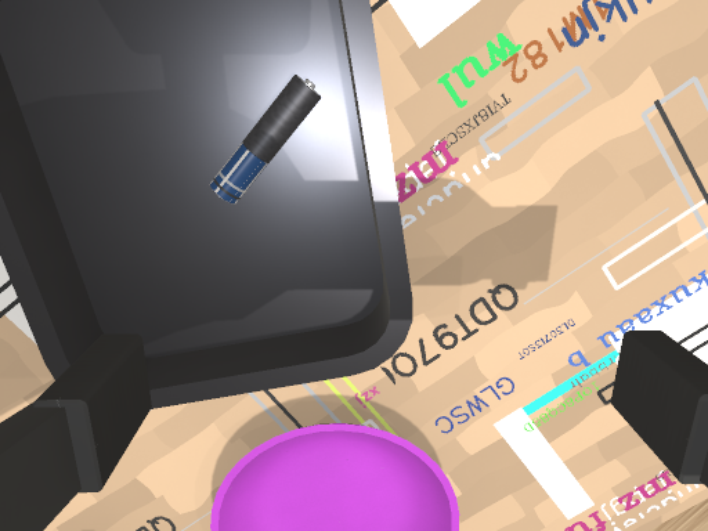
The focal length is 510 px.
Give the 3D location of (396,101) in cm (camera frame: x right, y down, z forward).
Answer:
(1.4, -5.3, 16.6)

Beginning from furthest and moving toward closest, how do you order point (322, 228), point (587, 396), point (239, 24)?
point (587, 396) → point (322, 228) → point (239, 24)

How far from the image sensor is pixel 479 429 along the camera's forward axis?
20.7cm

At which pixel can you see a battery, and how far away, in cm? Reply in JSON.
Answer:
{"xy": [266, 138], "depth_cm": 15.5}

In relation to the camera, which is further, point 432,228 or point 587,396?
point 587,396

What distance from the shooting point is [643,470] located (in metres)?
0.216

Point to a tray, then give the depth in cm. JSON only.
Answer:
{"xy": [150, 215], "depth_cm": 17.2}

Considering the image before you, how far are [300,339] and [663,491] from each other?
0.568ft

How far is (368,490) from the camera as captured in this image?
0.688ft

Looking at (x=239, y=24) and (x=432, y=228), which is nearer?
(x=239, y=24)

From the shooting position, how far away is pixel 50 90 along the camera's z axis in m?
0.158

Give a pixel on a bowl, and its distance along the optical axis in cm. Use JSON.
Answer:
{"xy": [335, 484], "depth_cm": 20.8}

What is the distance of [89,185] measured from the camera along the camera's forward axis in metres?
0.168

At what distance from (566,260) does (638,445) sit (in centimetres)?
9.1

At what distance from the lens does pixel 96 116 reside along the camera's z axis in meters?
0.161

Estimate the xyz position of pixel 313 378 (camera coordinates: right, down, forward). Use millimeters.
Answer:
(-13, 37, 166)

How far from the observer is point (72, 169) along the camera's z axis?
16.6cm

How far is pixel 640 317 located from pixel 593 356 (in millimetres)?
23

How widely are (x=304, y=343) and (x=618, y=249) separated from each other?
118 millimetres

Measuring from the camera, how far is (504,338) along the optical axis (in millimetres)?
194
